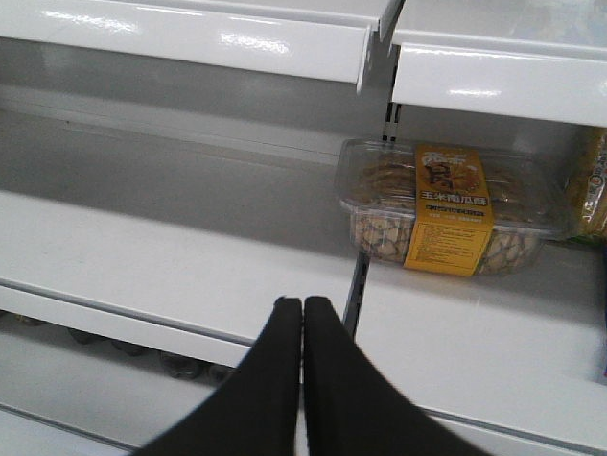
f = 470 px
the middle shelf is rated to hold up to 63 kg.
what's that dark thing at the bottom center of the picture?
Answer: it looks like the black gripper of the robot or hand-held tool, pointing up into the view.
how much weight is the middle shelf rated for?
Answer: 63 kg
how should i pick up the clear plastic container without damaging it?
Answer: grip it gently by its sides and keep it level so the thin plastic doesn't crush or pop open.
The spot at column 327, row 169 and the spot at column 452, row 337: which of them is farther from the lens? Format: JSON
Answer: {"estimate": "spot at column 327, row 169"}
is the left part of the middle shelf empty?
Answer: yes, it's empty
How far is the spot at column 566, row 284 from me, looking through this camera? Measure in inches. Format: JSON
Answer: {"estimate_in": 20.6}
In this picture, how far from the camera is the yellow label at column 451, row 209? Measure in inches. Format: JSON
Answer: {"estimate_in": 18.4}
